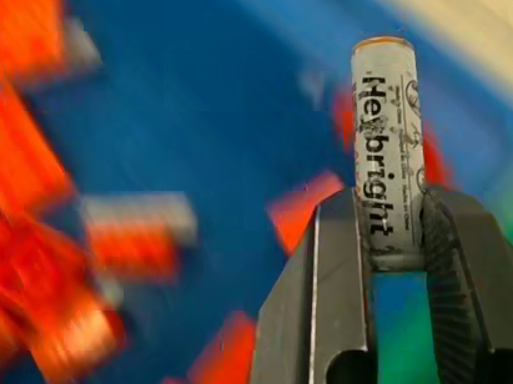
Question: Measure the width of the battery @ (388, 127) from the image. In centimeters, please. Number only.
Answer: 1.4

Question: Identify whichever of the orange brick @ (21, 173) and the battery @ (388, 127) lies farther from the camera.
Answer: orange brick

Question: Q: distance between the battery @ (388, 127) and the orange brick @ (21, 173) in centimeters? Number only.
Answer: 18.3

